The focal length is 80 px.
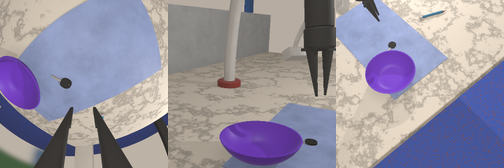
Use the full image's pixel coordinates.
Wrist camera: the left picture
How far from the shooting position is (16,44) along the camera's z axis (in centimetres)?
13.5

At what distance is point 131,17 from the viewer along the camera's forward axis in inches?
4.33

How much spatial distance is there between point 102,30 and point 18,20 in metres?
0.18

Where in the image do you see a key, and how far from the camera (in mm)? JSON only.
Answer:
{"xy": [63, 82], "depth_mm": 184}

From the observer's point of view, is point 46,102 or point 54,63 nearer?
point 54,63

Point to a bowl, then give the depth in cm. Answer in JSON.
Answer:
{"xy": [17, 82], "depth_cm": 18.5}

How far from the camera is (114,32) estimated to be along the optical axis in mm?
130

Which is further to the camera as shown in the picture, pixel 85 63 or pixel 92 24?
pixel 85 63

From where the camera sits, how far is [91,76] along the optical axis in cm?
18.0

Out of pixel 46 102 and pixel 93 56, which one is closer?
pixel 93 56

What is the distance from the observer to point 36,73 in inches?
6.91

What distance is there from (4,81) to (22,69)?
8.2cm

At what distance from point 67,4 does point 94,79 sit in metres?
0.17

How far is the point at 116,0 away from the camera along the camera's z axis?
3.69 inches

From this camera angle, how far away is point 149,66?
16.3 centimetres

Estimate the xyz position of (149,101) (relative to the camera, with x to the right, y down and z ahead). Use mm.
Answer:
(234, 65, 234)

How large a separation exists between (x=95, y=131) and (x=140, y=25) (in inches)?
15.40

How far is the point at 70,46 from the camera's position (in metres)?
0.15

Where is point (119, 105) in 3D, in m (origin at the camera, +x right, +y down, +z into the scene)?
(0.106, 0.065, 0.234)
